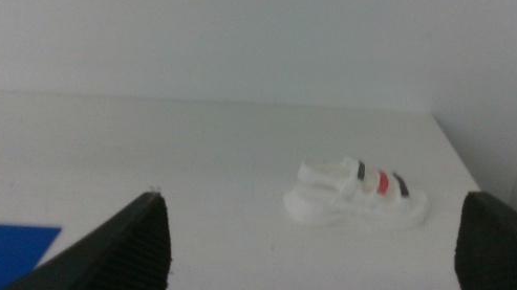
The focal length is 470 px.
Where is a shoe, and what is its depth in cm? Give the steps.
Position in the image: (358, 195)
Opposite edges: (291, 189), (427, 197)
Size in the image = √((427 - 291)² + (197 - 189)²) = 136 px
Actual size ≈ 12.5 cm
Depth = focal length · actual size / size in the image = 470 · 12.5 / 136 = 43.2 cm
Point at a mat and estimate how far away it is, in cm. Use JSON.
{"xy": [1, 253], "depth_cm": 36.2}
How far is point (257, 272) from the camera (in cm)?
35.5
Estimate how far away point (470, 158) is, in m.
0.694
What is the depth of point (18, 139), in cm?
53.1
